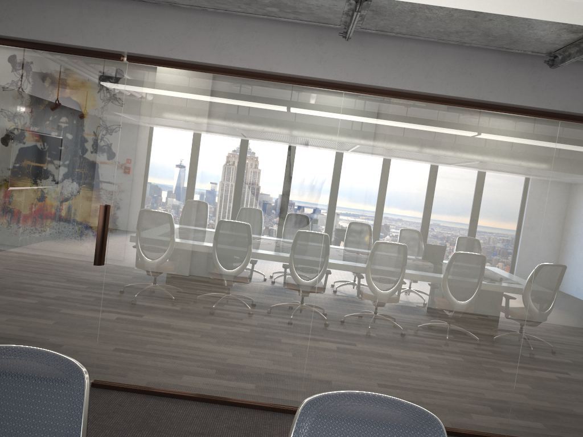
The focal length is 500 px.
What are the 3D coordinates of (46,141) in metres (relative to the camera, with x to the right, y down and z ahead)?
(-1.76, -0.55, 3.64)

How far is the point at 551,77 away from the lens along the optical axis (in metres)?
3.45

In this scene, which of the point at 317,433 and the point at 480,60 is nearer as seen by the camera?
the point at 317,433

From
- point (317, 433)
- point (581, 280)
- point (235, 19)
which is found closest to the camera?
point (317, 433)

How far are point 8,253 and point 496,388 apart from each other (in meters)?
3.73

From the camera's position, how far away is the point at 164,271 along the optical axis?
3700 millimetres

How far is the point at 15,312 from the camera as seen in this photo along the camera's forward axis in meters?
3.73

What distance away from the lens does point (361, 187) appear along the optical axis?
364cm

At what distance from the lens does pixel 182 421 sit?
135 inches

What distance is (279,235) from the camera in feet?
12.0

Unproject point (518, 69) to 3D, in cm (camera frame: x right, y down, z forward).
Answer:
(155, -102, 345)

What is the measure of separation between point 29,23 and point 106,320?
2151 millimetres

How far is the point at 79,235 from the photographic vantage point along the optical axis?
3.69 meters

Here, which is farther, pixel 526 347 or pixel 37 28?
pixel 526 347

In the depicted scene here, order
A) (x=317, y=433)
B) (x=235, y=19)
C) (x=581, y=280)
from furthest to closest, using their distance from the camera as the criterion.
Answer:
1. (x=581, y=280)
2. (x=235, y=19)
3. (x=317, y=433)

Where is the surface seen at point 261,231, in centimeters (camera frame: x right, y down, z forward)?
(-22, 9, 367)

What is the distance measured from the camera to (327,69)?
11.4 ft

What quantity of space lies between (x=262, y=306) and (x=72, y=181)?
165 centimetres

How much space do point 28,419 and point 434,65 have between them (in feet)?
10.3

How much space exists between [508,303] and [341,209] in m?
1.41

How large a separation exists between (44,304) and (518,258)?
3.49 m

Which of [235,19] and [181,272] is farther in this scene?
[181,272]

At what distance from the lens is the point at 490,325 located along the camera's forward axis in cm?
371
